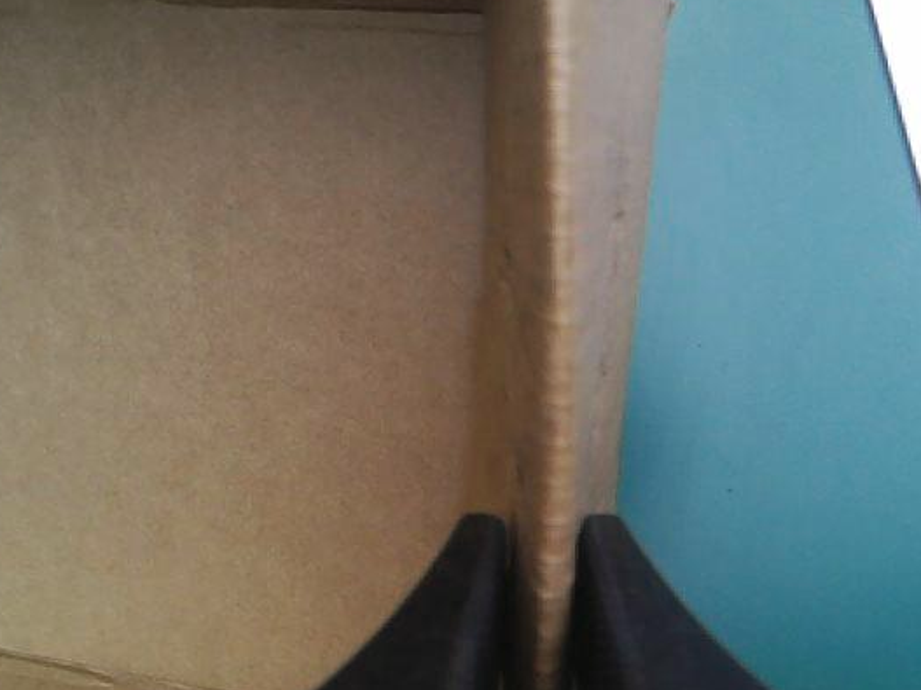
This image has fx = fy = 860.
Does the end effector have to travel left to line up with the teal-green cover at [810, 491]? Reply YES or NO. NO.
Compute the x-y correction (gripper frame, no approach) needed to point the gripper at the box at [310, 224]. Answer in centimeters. You'd move 4.9 cm left and 3.3 cm up.
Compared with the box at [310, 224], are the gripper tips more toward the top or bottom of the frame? The gripper tips are closer to the bottom edge than the box at [310, 224].
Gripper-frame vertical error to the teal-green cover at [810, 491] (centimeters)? Shift 5.9 cm down.
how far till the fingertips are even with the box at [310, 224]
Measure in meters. Roughly 0.079 m.
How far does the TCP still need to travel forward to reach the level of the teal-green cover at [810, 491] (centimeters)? 12.7 cm forward.
